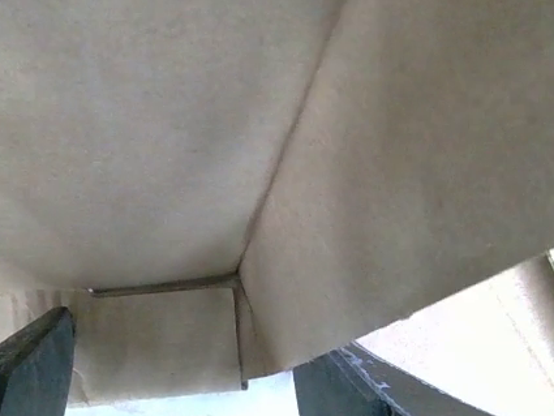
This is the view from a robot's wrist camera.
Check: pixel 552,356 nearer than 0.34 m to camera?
yep
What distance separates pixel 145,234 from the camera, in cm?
11.7 cm
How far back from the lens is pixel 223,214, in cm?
11.4 cm
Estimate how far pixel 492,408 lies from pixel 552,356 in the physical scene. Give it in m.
0.022 m
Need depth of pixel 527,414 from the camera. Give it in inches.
6.5 in
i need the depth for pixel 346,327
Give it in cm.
9.2 cm
